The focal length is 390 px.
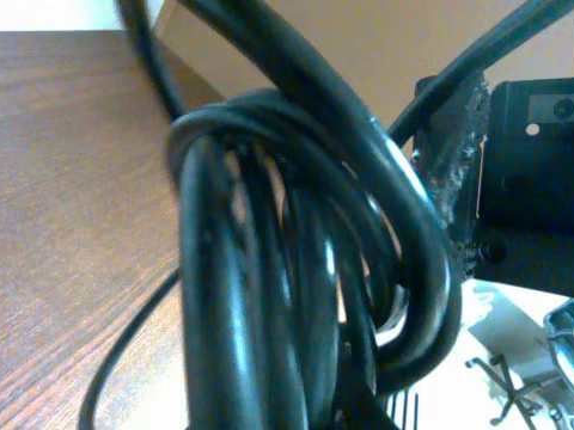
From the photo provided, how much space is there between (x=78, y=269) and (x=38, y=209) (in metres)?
0.081

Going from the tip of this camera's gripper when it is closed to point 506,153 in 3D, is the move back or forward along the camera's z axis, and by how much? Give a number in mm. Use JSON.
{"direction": "forward", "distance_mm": 38}

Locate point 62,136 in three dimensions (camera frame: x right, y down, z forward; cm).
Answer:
(-28.5, -10.0, 50.5)

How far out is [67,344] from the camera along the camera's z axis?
1.146ft

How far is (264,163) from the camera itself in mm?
89

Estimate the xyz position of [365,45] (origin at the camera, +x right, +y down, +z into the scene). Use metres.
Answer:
(0.147, -0.316, 0.716)

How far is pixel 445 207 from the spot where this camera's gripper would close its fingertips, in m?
0.067

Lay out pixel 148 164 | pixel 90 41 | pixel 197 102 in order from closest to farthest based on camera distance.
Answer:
pixel 148 164 → pixel 90 41 → pixel 197 102

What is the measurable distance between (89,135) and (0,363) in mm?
319

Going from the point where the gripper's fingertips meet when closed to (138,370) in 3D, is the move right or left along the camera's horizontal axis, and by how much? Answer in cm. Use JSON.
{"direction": "left", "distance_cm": 14.3}

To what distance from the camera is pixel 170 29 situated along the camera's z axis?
850mm

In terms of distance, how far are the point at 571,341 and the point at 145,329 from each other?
237.3 cm

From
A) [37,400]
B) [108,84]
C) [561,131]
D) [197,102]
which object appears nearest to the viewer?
[561,131]

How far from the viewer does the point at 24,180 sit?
43.2 cm

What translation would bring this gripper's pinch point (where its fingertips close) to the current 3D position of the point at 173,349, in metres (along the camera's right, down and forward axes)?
(-0.120, 0.105, 0.310)

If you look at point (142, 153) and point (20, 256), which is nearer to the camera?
point (20, 256)

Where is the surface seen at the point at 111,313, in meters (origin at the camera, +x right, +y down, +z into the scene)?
(-0.173, 0.098, 0.391)

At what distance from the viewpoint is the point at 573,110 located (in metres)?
0.123

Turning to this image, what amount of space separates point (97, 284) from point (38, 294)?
0.052 m

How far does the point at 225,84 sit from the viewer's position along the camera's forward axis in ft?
2.805

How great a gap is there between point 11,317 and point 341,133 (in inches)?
14.62

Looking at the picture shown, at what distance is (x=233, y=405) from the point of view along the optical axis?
61mm

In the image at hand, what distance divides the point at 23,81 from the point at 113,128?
119 millimetres

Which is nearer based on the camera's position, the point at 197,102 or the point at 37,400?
the point at 37,400

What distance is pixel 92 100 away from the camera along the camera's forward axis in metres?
0.585

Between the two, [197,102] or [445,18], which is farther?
[197,102]

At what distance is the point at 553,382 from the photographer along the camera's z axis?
230.9 centimetres
